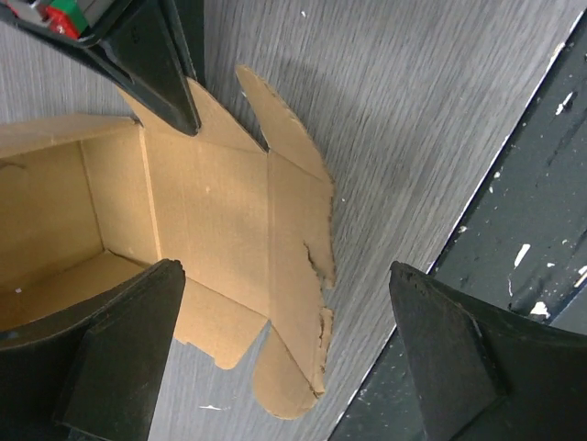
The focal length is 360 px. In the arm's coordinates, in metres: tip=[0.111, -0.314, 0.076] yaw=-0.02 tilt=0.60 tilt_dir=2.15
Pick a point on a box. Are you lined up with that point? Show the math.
Box: at (106, 197)
Spot straight below the gripper: (328, 214)
Gap right in the picture: about -0.162 m
Gap up in the picture: about -0.007 m (measured in the arm's xy plane; from this camera angle, the point appears above the landing spot)
Picture right, in the arm's axes = (cos(yaw), sin(yaw)) = (cos(-0.02), sin(-0.02)) = (1.000, -0.020)
Picture up, in the arm's axes = (-sin(yaw), cos(yaw)) = (0.020, 1.000)
Move = gap right * picture right + gap up * picture up = -0.162 * (1.000, -0.020) + (-0.007) * (0.020, 1.000) = (-0.162, -0.004) m
Goal = tip + move = (0.111, -0.314) + (-0.162, -0.004) = (-0.051, -0.318) m
Length of the move = sqrt((-0.162)^2 + (-0.004)^2) = 0.162 m
Lined up (within 0.02 m)? 0.162 >= 0.02, so no
